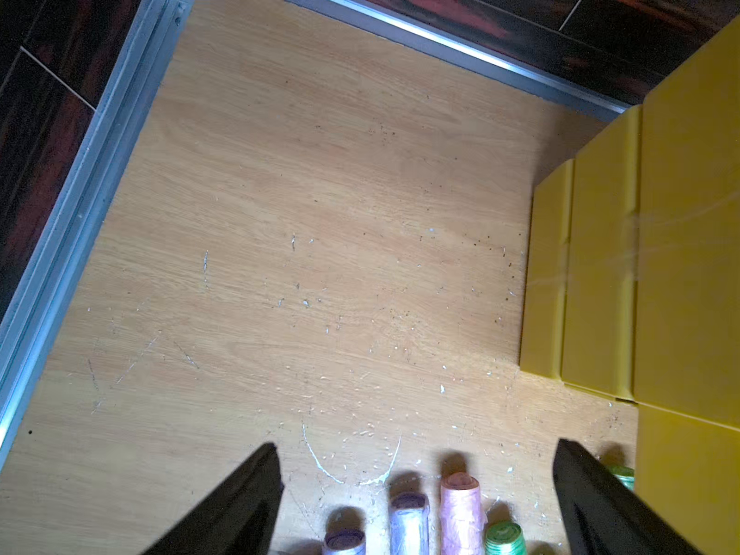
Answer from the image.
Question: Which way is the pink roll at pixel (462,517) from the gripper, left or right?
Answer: Right.

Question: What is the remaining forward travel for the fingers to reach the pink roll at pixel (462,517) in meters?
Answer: Around 0.101 m.

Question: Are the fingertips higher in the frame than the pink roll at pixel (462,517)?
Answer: Yes.

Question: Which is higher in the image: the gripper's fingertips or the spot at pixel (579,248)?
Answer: The spot at pixel (579,248).

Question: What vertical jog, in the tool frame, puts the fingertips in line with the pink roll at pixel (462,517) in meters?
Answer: Down 0.222 m.

